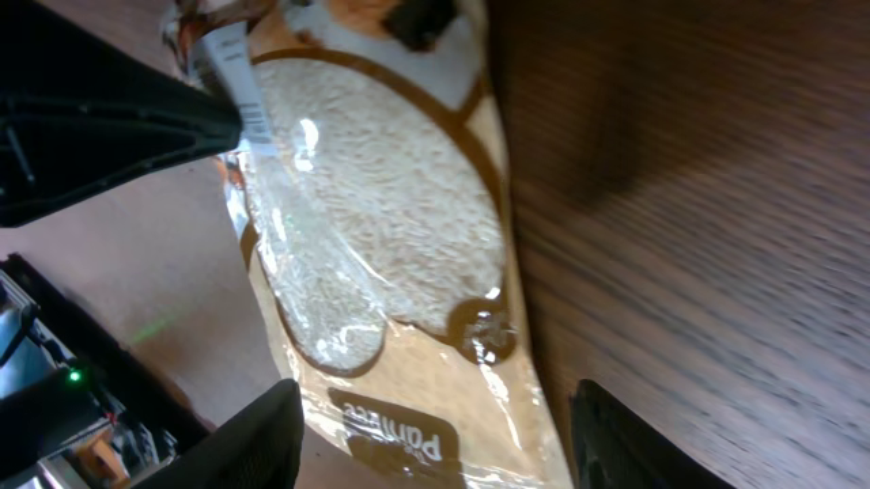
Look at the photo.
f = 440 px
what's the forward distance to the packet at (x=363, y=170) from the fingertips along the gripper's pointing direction 6 cm.
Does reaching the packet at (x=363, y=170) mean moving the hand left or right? Left.
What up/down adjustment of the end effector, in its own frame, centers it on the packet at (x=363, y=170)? Up by 4 cm.
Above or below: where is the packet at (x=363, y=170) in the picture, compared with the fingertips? Above.
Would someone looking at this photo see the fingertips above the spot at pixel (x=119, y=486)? Yes.
